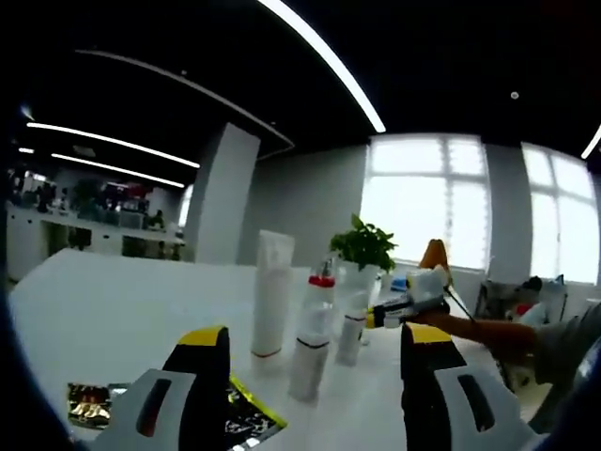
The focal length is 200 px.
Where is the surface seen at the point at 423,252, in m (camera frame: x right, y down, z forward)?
(1.293, 0.173, 2.024)

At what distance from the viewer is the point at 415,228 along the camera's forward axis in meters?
2.111

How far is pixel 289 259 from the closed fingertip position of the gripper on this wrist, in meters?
0.128

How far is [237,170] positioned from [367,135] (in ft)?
6.476

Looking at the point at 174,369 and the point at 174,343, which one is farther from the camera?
the point at 174,343

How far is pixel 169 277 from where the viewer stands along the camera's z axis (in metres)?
0.522

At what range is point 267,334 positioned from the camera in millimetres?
215

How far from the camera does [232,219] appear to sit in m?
2.734

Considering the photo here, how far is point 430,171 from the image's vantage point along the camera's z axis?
2046 millimetres

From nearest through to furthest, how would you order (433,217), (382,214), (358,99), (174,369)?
1. (174,369)
2. (358,99)
3. (433,217)
4. (382,214)

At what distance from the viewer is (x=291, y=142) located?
119.88 inches

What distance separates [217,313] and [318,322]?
0.298 m

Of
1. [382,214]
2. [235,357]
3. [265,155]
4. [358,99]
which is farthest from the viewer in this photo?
[265,155]

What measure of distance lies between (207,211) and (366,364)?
8.730 ft

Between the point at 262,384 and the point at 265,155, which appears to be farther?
the point at 265,155

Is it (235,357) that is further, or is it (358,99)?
(358,99)

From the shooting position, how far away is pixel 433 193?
6.607ft

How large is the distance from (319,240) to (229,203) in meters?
1.396

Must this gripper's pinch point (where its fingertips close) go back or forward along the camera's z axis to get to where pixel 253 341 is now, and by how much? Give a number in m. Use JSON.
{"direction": "forward", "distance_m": 0.092}

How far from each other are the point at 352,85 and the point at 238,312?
203.6 cm

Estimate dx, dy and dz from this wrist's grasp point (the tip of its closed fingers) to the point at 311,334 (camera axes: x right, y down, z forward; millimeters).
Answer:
(4, 45, 56)

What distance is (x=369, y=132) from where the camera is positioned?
99.55 inches

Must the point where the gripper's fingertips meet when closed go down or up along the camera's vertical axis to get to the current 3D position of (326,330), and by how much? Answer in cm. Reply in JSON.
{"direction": "down", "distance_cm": 4.4}

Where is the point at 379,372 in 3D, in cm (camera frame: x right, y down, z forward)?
(10.6, 20.6, 24.0)

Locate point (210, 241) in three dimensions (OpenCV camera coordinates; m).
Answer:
(-1.368, 0.065, 2.503)

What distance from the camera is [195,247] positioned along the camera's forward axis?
7.671ft

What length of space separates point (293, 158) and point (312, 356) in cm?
349.1
